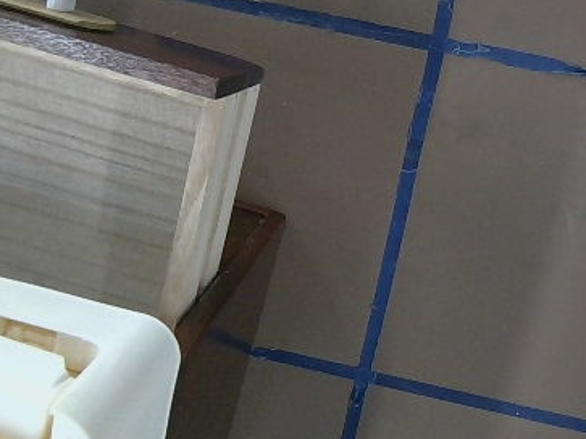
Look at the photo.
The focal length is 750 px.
| the surface at (325,339) camera distance | 53.8 cm |
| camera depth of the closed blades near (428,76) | no closed blades in view |
| depth reading for the drawer near (36,173) | 39.9 cm |
| 3D dist the surface at (433,202) to the surface at (367,92) | 8.5 cm |
